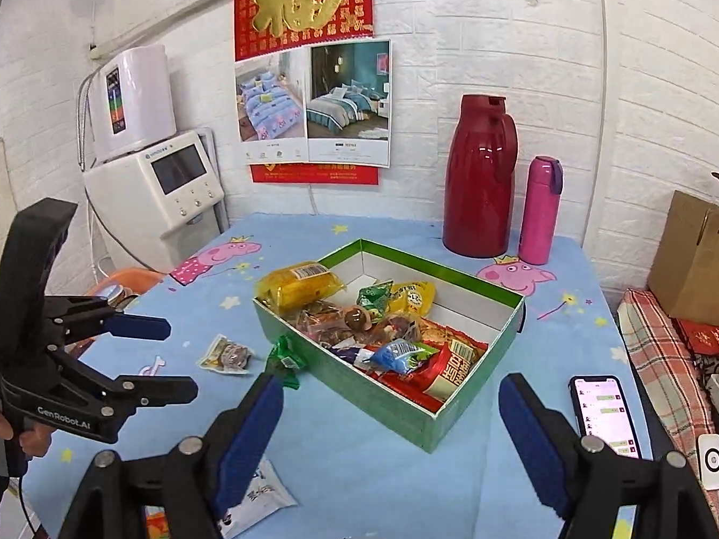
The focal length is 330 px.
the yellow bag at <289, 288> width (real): 0.052 m
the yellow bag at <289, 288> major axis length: 0.104 m
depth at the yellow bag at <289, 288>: 0.387 m
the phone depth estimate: 0.314 m
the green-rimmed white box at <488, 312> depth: 0.432 m
